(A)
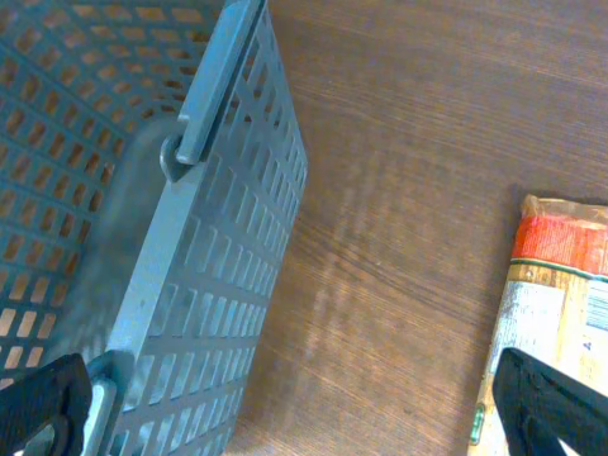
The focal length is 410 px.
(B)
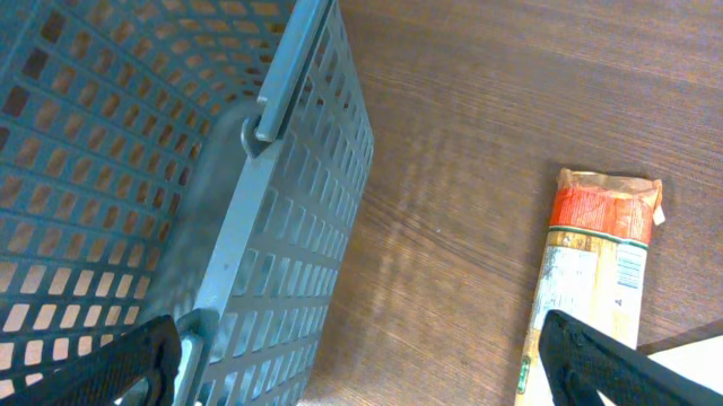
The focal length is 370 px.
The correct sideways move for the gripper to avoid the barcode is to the left.
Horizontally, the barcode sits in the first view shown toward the right.
